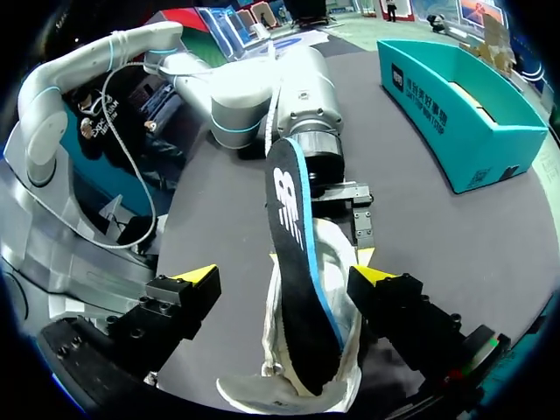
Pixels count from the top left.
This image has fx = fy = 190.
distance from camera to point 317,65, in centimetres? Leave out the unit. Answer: 23.8
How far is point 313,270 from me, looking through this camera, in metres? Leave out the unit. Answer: 0.112
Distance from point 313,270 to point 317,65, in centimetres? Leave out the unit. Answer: 29.5
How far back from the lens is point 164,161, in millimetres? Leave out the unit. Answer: 1415
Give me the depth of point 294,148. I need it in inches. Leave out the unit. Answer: 4.8
